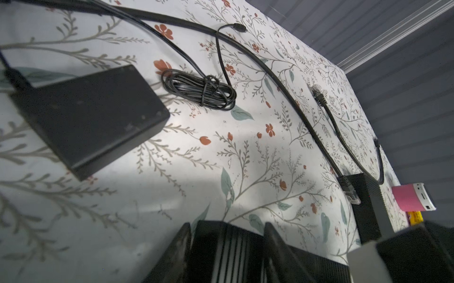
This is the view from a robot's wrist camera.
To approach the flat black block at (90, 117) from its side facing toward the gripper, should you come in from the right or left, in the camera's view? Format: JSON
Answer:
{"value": "right"}
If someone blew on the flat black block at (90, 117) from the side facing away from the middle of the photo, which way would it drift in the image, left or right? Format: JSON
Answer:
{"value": "right"}
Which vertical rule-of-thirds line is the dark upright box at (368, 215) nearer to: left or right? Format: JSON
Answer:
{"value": "right"}
